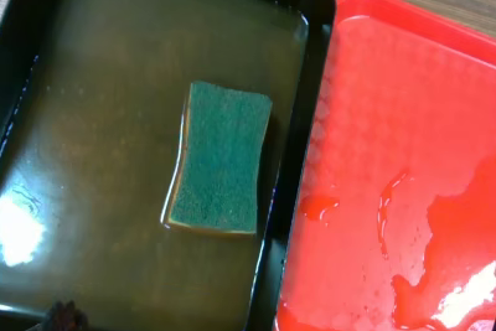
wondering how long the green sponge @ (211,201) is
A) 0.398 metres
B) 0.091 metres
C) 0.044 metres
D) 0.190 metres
B)
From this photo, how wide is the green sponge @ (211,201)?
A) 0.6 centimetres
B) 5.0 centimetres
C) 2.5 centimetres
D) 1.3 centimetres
B)
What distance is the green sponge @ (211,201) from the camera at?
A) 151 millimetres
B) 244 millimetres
B)
